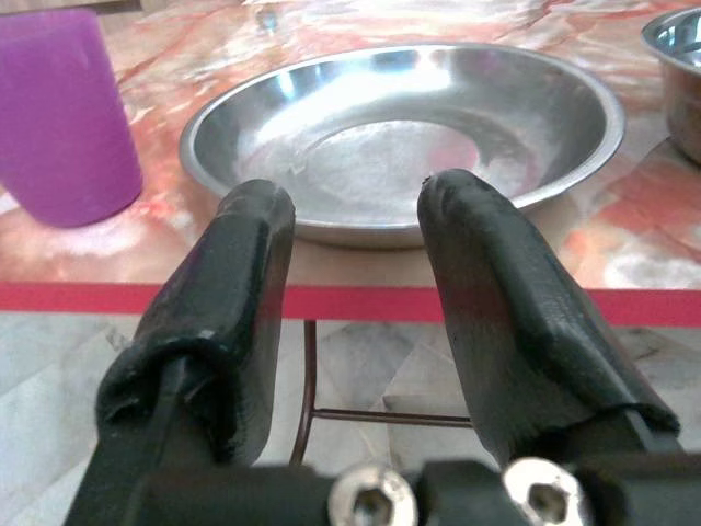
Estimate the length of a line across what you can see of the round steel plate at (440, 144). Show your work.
Real span ≈ 18.6 cm
Opposite edges: (180, 154), (621, 138)
Span in the image = √((621 - 180)² + (154 - 138)²) = 441 px
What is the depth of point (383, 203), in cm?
20.1
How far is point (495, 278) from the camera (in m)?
0.063
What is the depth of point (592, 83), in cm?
20.6
